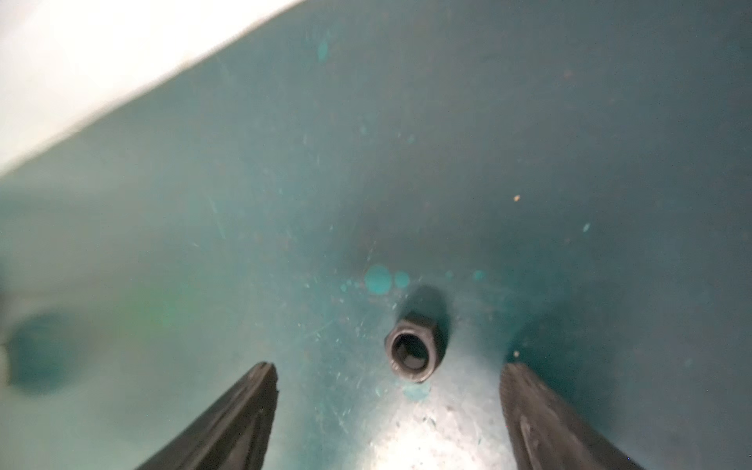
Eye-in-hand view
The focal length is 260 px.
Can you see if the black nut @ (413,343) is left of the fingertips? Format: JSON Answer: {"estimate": false}
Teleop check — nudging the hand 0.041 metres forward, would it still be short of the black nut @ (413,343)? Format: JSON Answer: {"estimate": false}
